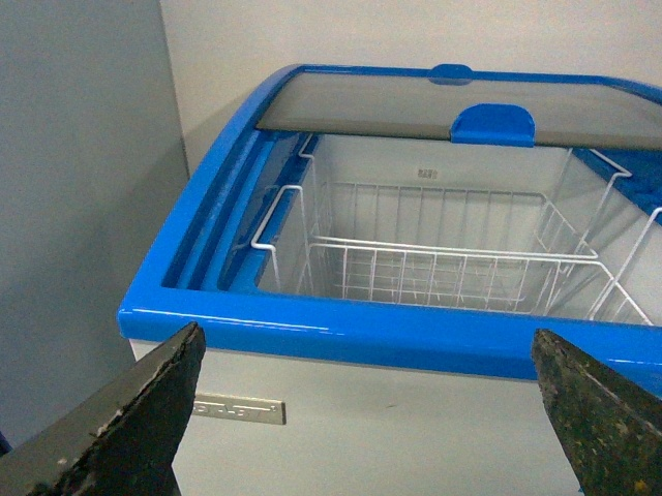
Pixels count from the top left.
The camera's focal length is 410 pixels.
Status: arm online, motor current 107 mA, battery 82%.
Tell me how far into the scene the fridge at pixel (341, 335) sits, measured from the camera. Roughly 22.8 centimetres
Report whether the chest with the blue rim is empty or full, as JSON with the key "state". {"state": "empty"}
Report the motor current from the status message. 107 mA
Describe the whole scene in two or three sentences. A white chest freezer with a bright blue rim stands against a pale wall, with a grey surface to the left. White wire baskets with nothing in them are visible inside, and a lid with a blue handle covers the far part of the opening. Two dark, textured gripper fingers reach in from the lower left and lower right.
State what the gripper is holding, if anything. Nothing; the gripper is empty.
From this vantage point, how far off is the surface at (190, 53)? Roughly 68.9 centimetres
